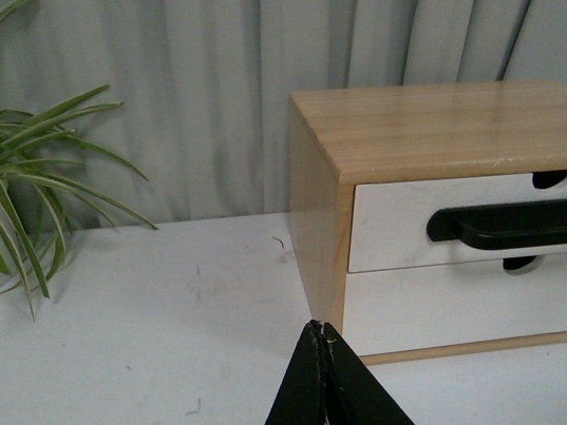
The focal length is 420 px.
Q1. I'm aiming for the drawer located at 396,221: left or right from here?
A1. The answer is right.

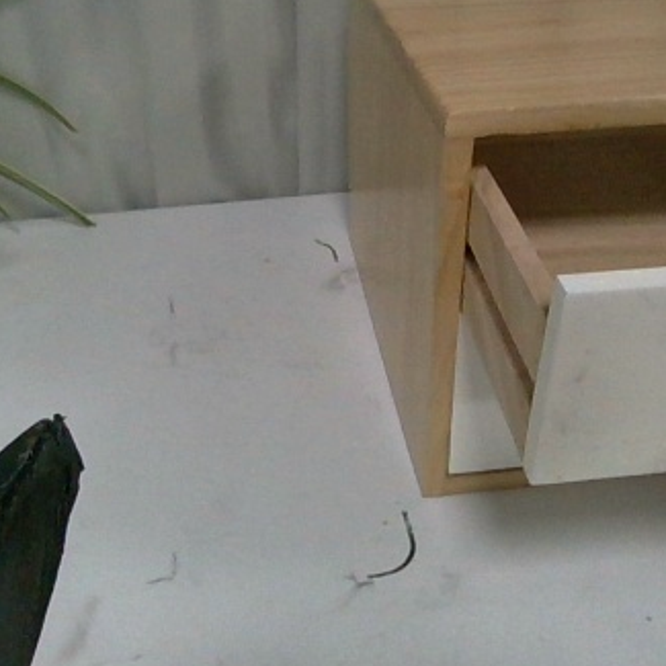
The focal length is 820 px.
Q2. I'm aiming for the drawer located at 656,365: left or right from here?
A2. The answer is right.

